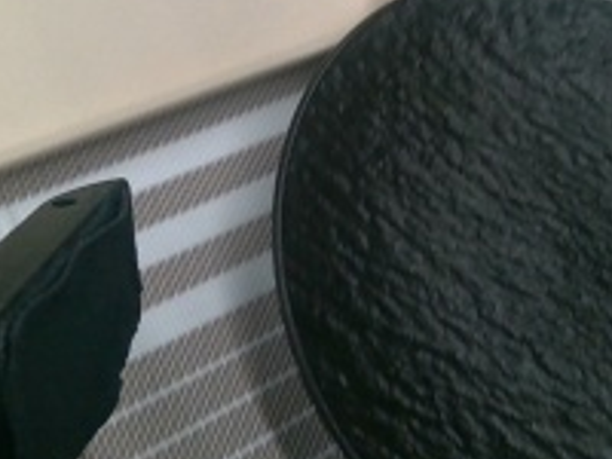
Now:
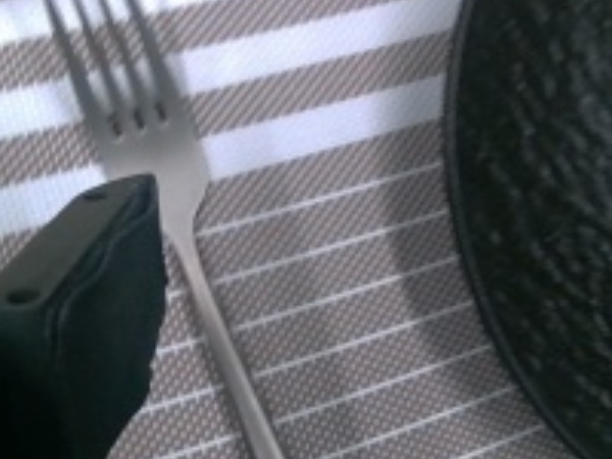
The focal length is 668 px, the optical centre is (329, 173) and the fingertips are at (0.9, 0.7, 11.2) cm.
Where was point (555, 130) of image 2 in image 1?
[377, 276]
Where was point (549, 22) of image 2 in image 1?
[352, 189]
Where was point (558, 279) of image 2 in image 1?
[407, 404]
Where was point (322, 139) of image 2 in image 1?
[181, 323]
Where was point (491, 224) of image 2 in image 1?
[336, 369]
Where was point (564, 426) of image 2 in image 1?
out of view
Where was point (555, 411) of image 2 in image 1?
out of view
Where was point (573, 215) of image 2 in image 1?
[409, 345]
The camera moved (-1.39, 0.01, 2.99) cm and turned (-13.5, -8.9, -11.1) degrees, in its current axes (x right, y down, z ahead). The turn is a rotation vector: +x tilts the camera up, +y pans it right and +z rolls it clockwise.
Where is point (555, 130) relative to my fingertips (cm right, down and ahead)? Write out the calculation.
In image 1: (377, 276)
Lens distortion: small
Without the rotation = (377, 276) rotated by (13.5, 8.9, 11.1) degrees = (476, 136)
Disparity in x = 476 - 555 = -79 px
Pixels from centre = 476 - 329 = 147 px
Depth = (focal length * move right - pixels from centre * move ahead) / disparity = (668 * (-1.39) - 147 * 2.99) / (-79) = (-928.52 - 439.53) / (-79) = -1368.05 / (-79) = 17.3 cm
Right of the camera = (x - centre x) * depth / focal length = (555 - 329) * 17.3 / 668 = 5.9 cm
Down from the camera = (y - centre y) * depth / focal length = (130 - 173) * 17.3 / 668 = -1.1 cm
Offset = (right, down, depth) - fingertips = (5.9, -1.1, 17.3) - (0.9, 0.7, 11.2) = (5.0, -1.8, 6.1) cm
Would the fingertips close on that exact spot? no
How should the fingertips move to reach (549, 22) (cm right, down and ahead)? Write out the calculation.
In image 1: (352, 189)
Lens distortion: small
Without the rotation = (352, 189) rotated by (13.5, 8.9, 11.1) degrees = (471, 44)
Disparity in x = 471 - 549 = -78 px
Pixels from centre = 471 - 329 = 142 px
Depth = (focal length * move right - pixels from centre * move ahead) / disparity = (668 * (-1.39) - 142 * 2.99) / (-78) = (-928.52 - 424.58) / (-78) = -1353.1 / (-78) = 17.3 cm
Right of the camera = (x - centre x) * depth / focal length = (549 - 329) * 17.3 / 668 = 5.7 cm
Down from the camera = (y - centre y) * depth / focal length = (22 - 173) * 17.3 / 668 = -3.9 cm
Offset = (right, down, depth) - fingertips = (5.7, -3.9, 17.3) - (0.9, 0.7, 11.2) = (4.8, -4.6, 6.1) cm
Would the fingertips close on that exact spot? no
